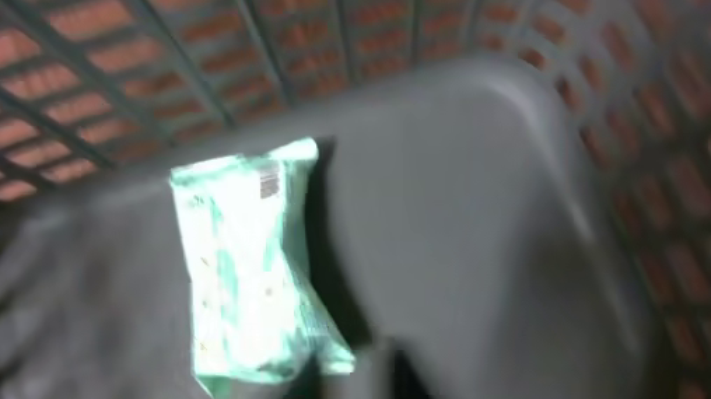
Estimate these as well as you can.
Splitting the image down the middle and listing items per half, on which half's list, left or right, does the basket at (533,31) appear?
Right.

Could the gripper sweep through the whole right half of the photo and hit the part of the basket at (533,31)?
Yes.

